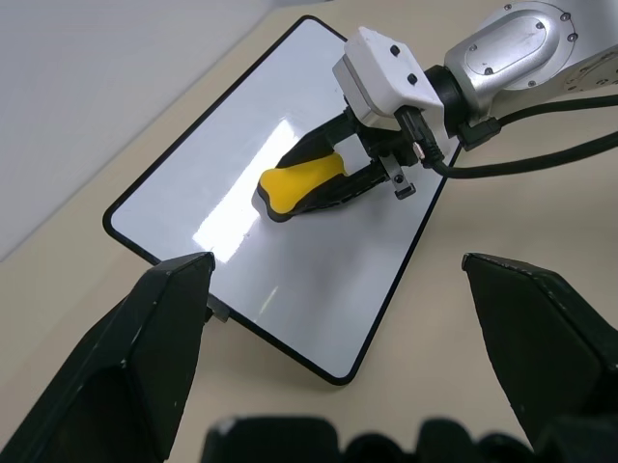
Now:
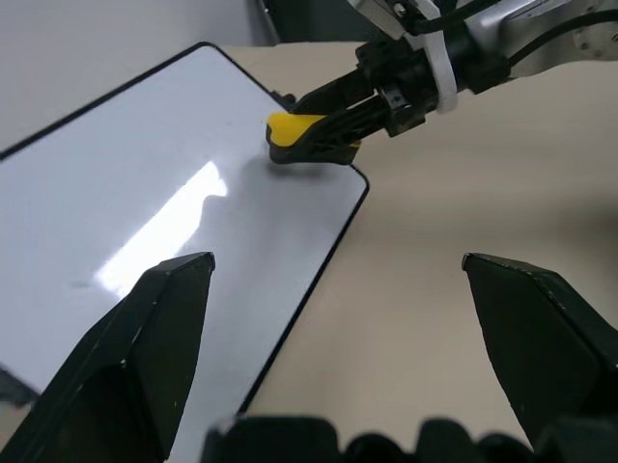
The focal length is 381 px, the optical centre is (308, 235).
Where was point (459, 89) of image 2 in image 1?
moved
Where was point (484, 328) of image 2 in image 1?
on the gripper
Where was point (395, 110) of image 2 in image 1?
moved
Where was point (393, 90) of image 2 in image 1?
moved
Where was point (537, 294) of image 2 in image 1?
on the gripper
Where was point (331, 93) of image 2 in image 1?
moved
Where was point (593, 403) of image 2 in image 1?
on the gripper
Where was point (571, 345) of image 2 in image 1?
on the gripper
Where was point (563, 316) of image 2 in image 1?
on the gripper
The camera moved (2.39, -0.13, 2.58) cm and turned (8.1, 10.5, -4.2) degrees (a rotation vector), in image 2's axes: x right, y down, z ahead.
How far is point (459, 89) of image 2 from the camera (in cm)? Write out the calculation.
Same point in image 1: it moved, so can't triangulate
Depth ~ 25.9 cm
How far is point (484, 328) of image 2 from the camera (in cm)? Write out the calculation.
Same point in image 1: it moves with the camera, so can't triangulate
Depth ~ 9.4 cm
